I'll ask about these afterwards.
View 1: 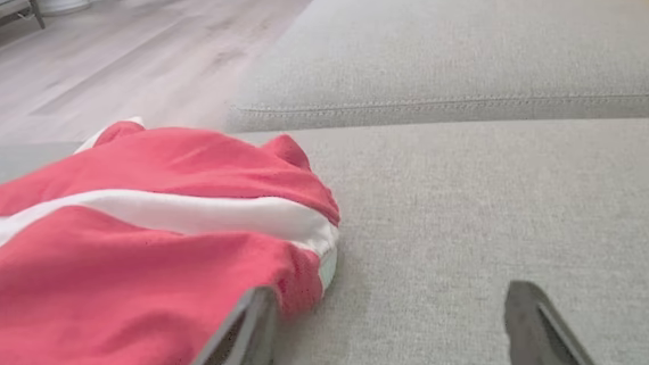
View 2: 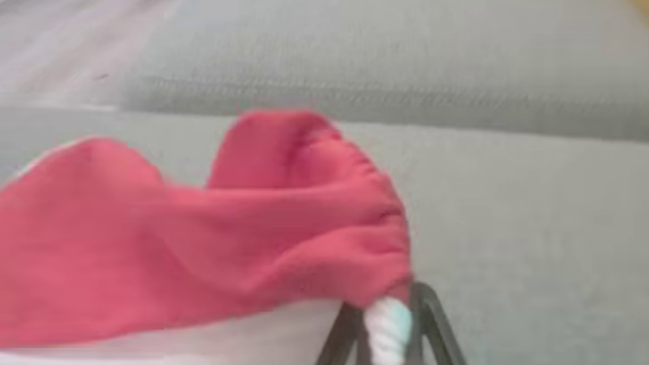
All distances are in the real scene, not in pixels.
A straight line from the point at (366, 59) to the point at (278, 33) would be 3.6 in long.
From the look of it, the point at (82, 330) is 6.2 in from the camera.
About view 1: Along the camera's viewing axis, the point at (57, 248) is 7.9 in out.
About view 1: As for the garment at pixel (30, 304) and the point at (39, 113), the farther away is the point at (39, 113).
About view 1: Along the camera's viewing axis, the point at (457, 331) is 8.2 in out.
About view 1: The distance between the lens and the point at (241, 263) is 8.0 in.
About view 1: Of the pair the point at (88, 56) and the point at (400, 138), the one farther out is the point at (88, 56).
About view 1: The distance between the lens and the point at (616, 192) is 11.1 in.
